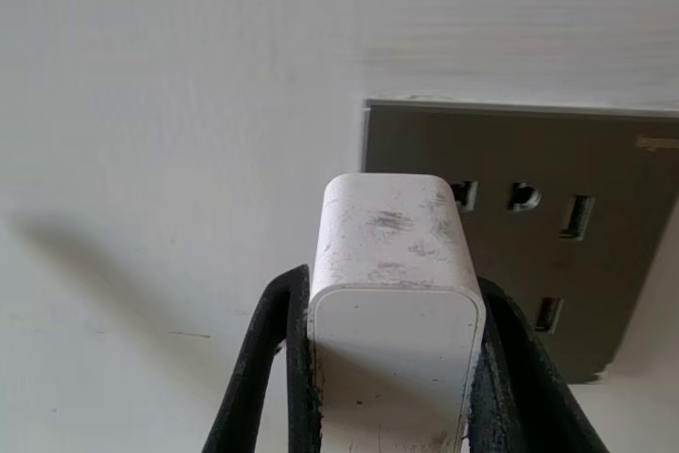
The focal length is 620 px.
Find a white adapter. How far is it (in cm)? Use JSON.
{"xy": [396, 319], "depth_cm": 10.2}
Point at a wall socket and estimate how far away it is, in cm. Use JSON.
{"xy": [564, 177], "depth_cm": 16.6}
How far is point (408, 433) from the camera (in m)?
0.12
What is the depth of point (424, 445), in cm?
11.7
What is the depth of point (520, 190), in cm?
16.7
